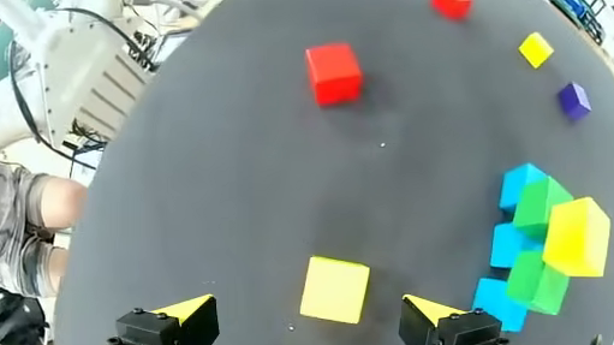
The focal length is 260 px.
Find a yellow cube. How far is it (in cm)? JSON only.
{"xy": [335, 284], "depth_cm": 12.0}
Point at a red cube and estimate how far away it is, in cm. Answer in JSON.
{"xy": [332, 63], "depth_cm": 14.0}
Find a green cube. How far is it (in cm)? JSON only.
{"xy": [524, 279], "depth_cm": 10.2}
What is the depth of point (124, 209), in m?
0.163
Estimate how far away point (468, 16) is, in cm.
18.2
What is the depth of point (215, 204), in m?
0.160
